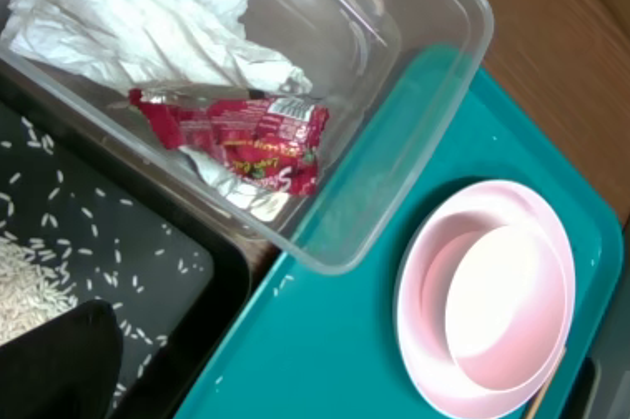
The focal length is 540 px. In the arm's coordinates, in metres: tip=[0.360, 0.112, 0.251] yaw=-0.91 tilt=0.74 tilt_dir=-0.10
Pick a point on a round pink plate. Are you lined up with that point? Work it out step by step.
Round pink plate: pixel (491, 205)
Where the gripper would land, going straight down: (146, 216)
Gap right in the picture ≈ 0.257 m
Gap up in the picture ≈ -0.001 m
Picture right, in the arm's axes = (cos(yaw), sin(yaw)) = (cos(-0.91), sin(-0.91)) = (0.614, -0.790)
Picture up, in the arm's axes = (-sin(yaw), cos(yaw)) = (0.790, 0.614)
Move = gap right * picture right + gap up * picture up = 0.257 * (0.614, -0.790) + (-0.001) * (0.790, 0.614) = (0.157, -0.204) m
Target = tip + move = (0.360, 0.112) + (0.157, -0.204) = (0.517, -0.092) m
Distance to move = sqrt(0.157^2 + (-0.204)^2) = 0.257 m
Lined up (within 0.02 m)? 0.257 >= 0.02, so no
